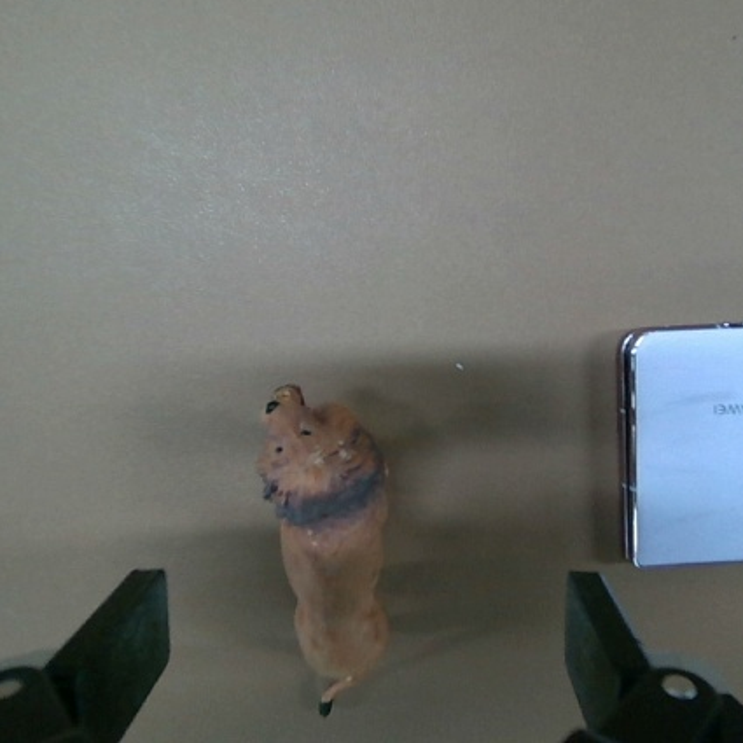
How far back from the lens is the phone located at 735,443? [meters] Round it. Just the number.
0.24

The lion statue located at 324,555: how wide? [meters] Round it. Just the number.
0.03

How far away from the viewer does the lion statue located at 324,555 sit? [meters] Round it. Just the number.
0.19

